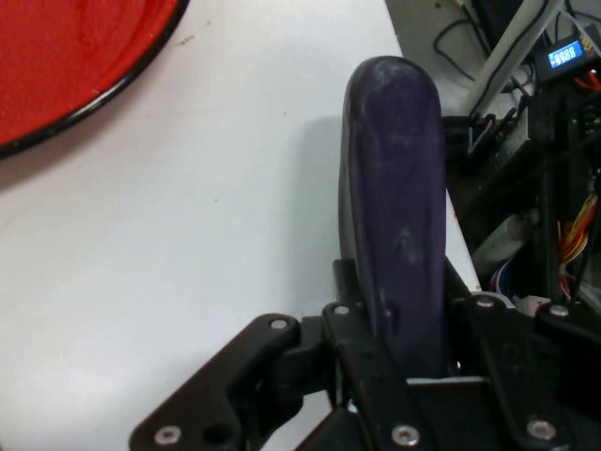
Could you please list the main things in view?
Red dish with black rim, dark purple elongated object, black gripper, white table, wires, small lit digital display
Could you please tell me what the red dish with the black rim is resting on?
A white tabletop
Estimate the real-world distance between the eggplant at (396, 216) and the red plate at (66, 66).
6.4 in
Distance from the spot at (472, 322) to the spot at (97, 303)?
5.5 in
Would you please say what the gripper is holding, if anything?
The gripper is holding a dark purple, elongated object that looks like an eggplant.
